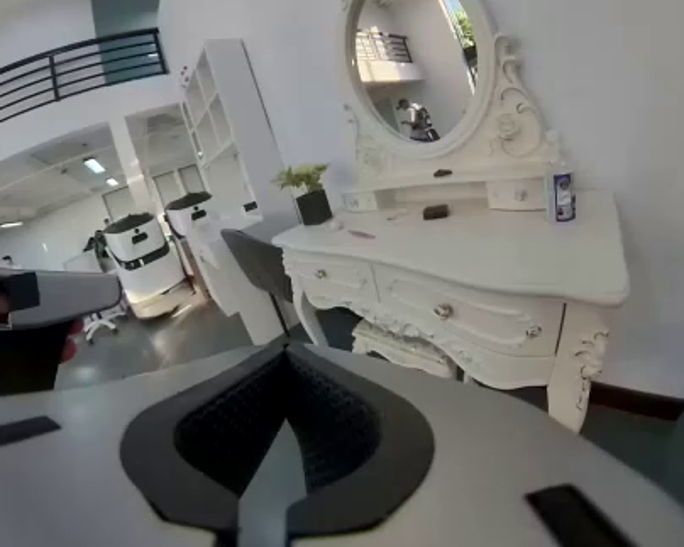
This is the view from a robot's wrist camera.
<question>Given the tabletop at column 501, row 265 and the spot at pixel column 290, row 193, return the one farther from the camera.
[a] the tabletop at column 501, row 265
[b] the spot at pixel column 290, row 193</question>
<answer>[b] the spot at pixel column 290, row 193</answer>
<question>What's the z-distance of the spot at pixel column 205, row 237 from the camera?
[a] 413 cm
[b] 241 cm
[c] 141 cm
[d] 82 cm</question>
<answer>[c] 141 cm</answer>
<question>What is the distance between the camera and the spot at pixel column 410, row 266?
[a] 52 cm
[b] 25 cm</question>
<answer>[a] 52 cm</answer>
